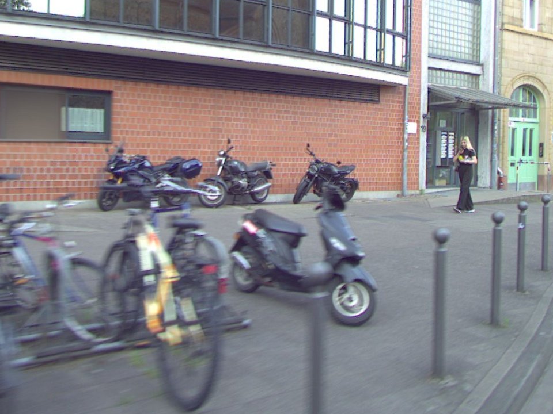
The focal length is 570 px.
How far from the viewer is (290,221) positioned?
529 cm

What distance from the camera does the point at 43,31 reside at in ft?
31.6

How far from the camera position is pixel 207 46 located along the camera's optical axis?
1141 centimetres

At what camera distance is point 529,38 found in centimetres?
2027

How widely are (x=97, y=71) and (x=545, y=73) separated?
16574mm

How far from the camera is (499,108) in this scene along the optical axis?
1925 centimetres

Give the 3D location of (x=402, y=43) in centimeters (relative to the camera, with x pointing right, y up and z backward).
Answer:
(346, 438, -1609)

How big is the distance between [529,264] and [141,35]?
7486 mm

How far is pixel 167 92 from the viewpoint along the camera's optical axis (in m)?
12.0

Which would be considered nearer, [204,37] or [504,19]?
[204,37]

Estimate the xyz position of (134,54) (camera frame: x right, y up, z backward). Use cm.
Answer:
(-299, 309, -1159)

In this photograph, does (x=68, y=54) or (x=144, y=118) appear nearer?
(x=68, y=54)

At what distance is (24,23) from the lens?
9.46 m

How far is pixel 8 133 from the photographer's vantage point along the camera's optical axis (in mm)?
10144

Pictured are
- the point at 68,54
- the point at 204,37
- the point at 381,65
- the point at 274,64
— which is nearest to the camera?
the point at 68,54

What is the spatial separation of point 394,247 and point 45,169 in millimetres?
6555

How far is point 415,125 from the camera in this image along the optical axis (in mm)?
16988

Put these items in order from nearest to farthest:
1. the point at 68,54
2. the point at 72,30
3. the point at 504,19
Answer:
the point at 72,30 < the point at 68,54 < the point at 504,19

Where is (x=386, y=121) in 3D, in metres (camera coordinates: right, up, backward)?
(3.03, 2.34, -16.27)

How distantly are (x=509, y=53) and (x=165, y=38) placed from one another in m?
13.3

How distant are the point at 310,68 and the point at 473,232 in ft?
17.9

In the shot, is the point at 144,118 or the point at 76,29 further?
the point at 144,118

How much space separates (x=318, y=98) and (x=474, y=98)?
4.63 metres
